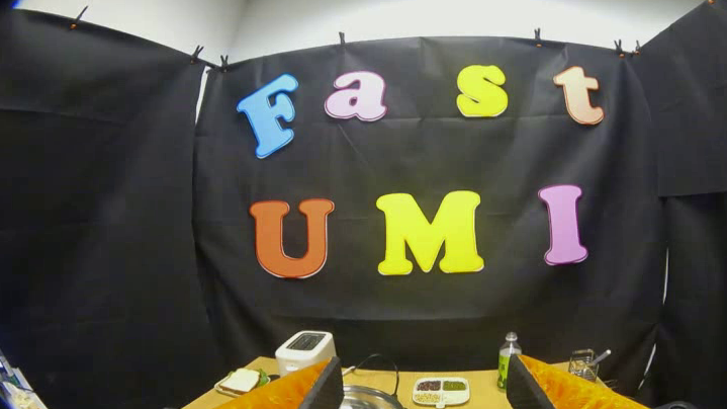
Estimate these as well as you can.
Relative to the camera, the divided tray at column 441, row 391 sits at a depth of 64.5 centimeters.
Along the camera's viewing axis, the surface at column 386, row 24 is 107.2 centimeters out.
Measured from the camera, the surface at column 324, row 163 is 105.1 centimeters away.
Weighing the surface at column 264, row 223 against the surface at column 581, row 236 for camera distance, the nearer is the surface at column 581, row 236.
